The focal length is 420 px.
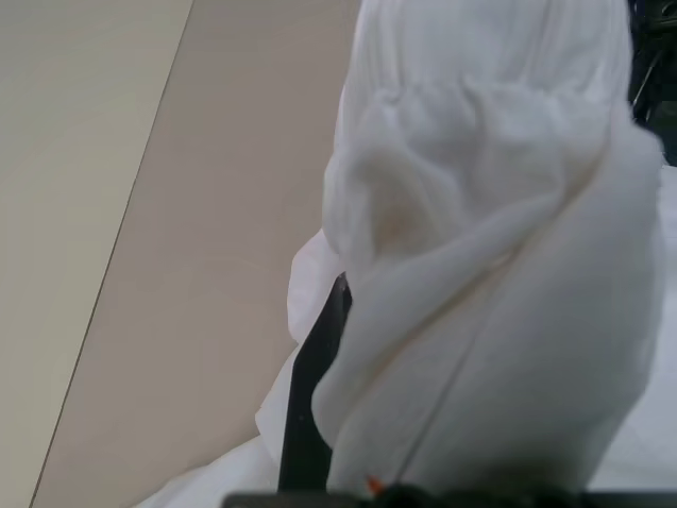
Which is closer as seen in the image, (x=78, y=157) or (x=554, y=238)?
(x=554, y=238)

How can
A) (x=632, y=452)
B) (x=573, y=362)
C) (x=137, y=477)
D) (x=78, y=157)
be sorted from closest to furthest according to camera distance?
(x=573, y=362) < (x=632, y=452) < (x=137, y=477) < (x=78, y=157)

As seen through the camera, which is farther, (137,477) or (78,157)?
(78,157)

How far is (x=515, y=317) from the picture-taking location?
6.2cm

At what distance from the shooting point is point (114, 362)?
27.0cm

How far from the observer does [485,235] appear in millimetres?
74

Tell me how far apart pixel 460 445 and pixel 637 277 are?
40 millimetres

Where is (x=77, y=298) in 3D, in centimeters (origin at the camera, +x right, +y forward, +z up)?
(-19.0, 30.2, -3.2)

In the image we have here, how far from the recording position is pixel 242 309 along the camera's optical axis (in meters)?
0.273

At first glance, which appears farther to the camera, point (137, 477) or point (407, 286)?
point (137, 477)

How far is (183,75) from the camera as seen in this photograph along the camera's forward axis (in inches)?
16.61

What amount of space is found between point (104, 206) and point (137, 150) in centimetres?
6.3

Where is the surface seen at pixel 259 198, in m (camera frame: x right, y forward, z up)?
(-0.060, 0.322, 0.043)

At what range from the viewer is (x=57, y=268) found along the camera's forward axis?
0.319 meters

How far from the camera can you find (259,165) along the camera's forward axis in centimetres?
33.9

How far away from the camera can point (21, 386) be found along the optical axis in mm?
273

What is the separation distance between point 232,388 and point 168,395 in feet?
0.137

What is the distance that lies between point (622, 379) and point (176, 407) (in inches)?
9.62

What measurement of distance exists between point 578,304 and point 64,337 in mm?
322

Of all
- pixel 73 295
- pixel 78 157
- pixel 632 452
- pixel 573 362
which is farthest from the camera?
pixel 78 157

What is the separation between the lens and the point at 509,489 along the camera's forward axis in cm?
5.7

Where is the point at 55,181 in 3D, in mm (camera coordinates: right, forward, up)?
(-254, 372, 66)
